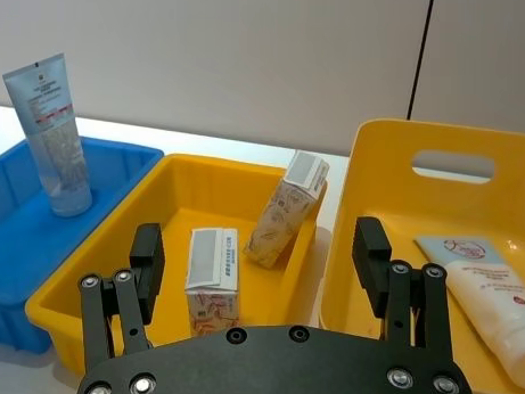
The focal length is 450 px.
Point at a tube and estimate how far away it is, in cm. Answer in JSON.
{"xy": [38, 88], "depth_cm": 40.2}
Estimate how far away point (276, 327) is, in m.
0.124
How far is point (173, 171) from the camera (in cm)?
48.5
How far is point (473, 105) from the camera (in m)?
0.498
